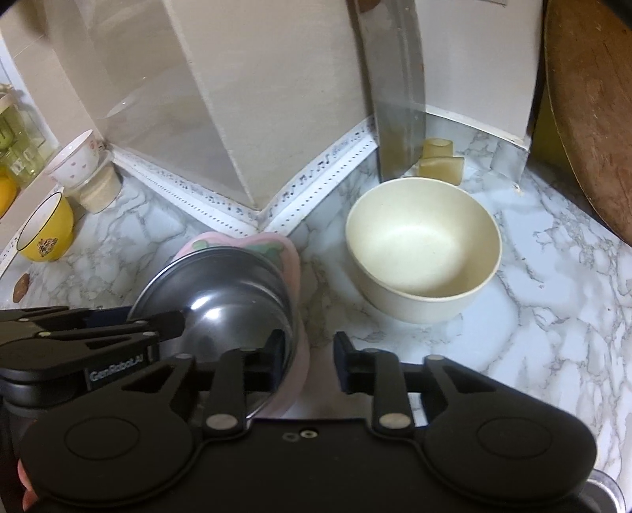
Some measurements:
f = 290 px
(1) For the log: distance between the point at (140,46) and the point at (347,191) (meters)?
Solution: Roughly 0.208 meters in a straight line.
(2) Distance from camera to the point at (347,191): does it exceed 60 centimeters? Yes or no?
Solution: no
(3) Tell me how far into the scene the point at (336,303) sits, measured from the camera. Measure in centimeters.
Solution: I'd estimate 23.7 centimeters.
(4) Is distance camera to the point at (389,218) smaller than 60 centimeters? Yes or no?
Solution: yes
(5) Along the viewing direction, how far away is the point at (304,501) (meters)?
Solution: I'd estimate 0.037 meters.
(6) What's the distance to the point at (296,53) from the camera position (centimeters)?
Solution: Approximately 15.6 centimeters.
